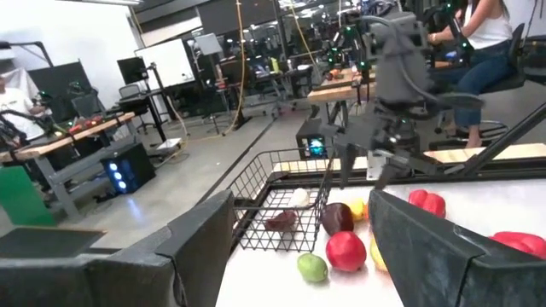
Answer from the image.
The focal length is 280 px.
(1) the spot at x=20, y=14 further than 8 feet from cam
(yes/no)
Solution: yes
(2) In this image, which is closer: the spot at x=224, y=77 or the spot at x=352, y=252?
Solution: the spot at x=352, y=252
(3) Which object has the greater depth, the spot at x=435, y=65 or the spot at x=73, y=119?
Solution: the spot at x=73, y=119
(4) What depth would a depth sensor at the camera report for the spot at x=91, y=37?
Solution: 14.7 feet
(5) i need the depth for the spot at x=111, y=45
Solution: 15.4 feet
